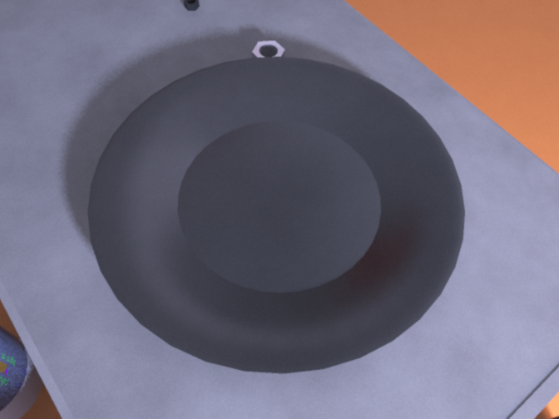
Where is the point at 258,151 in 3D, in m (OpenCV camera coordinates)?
(-0.012, -0.034, 0.297)

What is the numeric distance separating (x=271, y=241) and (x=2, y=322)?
415mm

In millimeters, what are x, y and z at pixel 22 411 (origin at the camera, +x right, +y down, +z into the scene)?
(-246, 194, 490)

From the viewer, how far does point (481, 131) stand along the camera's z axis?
0.31m

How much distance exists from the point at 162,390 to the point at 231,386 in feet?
0.10

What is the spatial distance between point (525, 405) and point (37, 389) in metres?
0.46

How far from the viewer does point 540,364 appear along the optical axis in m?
0.24

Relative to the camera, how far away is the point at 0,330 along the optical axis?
0.45 m

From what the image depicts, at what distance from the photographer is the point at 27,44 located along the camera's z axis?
346mm

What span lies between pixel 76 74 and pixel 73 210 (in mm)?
106

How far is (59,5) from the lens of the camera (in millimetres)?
368

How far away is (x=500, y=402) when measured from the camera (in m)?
0.23

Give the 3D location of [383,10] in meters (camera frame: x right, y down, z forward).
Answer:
(0.177, -0.337, 0.833)

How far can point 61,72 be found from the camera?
33.3 centimetres

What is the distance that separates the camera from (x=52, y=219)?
0.28 m

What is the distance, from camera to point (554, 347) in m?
0.24
